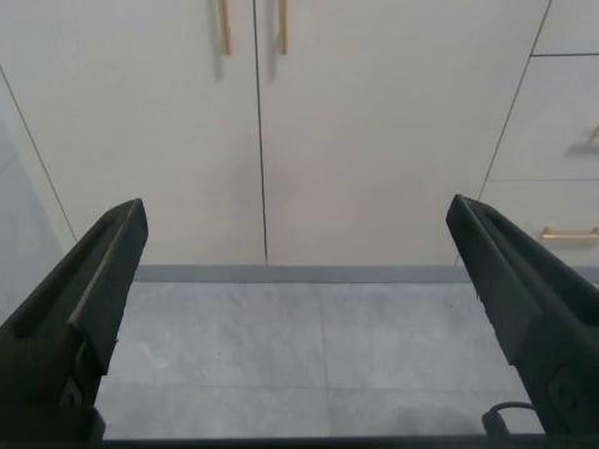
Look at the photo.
Taking depth into account, the grey floor at pixel (283, 349) and the cabinet doors at pixel (372, 125) are 19.7 in apart.
In terms of distance to the camera, between the cabinet doors at pixel (372, 125) and the grey floor at pixel (283, 349) the larger belongs to the grey floor.
Out of the surface at (398, 378) and the surface at (86, 140), the one further from the camera is the surface at (398, 378).
The range offset of the surface at (355, 342) beyond the surface at (40, 268) is 5.4 in.
Comparing the surface at (280, 182) and the surface at (443, 21), the smaller distance from the camera belongs to the surface at (443, 21).
The distance between the lens and the surface at (224, 399) is 30.7 in.
The direct distance between the surface at (443, 21) and the surface at (355, 342) works out to 24.9 in.
